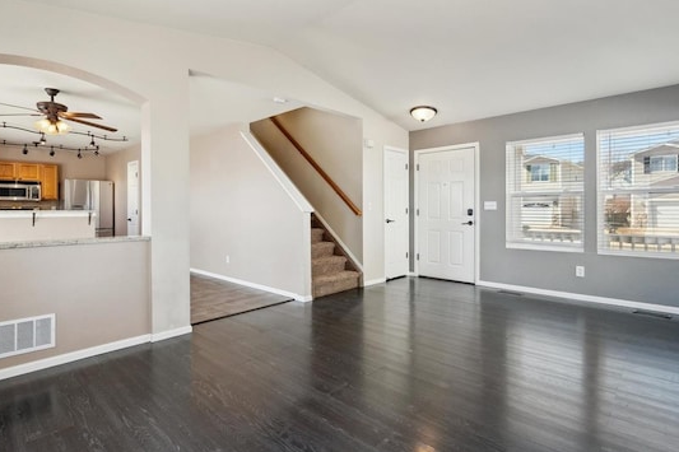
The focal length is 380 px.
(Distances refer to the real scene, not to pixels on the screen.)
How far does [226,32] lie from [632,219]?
4826 mm

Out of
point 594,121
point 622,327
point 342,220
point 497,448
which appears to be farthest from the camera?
point 342,220

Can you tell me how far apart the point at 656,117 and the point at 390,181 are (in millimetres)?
3137

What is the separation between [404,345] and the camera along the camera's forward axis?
3.26 metres

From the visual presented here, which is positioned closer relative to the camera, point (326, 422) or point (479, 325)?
point (326, 422)

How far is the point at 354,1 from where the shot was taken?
119 inches

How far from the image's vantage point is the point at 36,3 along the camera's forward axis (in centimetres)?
249

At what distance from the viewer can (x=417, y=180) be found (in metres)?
6.22

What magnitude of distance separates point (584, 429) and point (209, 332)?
2824 mm

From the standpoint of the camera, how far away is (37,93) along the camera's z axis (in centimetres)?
393

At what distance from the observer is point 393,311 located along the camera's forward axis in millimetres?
4272

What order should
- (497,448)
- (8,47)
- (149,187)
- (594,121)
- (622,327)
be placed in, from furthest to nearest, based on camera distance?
1. (594,121)
2. (622,327)
3. (149,187)
4. (8,47)
5. (497,448)

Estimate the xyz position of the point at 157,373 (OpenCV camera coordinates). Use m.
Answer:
(-1.30, 1.05, 2.64)

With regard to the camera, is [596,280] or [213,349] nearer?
[213,349]

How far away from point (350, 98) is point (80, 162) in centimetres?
700

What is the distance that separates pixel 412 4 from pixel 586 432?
3.13 metres

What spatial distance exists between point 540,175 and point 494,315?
2.12 meters

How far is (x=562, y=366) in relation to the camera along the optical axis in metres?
2.92

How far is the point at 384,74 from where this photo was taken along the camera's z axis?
4.44 meters

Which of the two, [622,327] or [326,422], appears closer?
[326,422]

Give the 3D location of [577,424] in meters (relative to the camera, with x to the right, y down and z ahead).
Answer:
(1.25, 1.05, 2.15)

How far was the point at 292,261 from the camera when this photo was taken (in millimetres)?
4805

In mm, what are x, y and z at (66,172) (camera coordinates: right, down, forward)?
(-6204, -1216, 8069)
